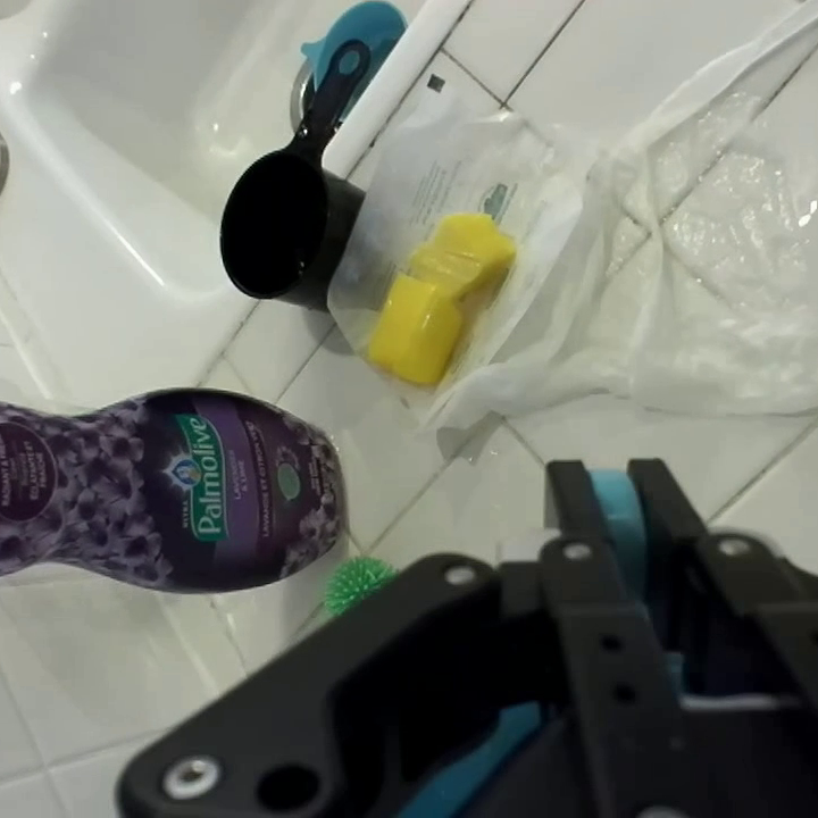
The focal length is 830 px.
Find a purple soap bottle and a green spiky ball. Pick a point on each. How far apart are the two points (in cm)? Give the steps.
Purple soap bottle: at (167, 490), depth ≈ 36.5 cm
Green spiky ball: at (349, 575), depth ≈ 41.9 cm
Difference across the image ≈ 8.7 cm
Depth difference = 41.9 - 36.5 = 5.4 cm
Straight-line distance = √(difference across the image² + depth difference²) = √(8.7² + 5.4²) = 10.2 cm
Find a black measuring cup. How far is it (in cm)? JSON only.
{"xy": [294, 206], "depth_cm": 44.4}
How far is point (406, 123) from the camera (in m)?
0.425
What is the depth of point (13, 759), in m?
0.396
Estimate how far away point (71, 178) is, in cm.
63.4
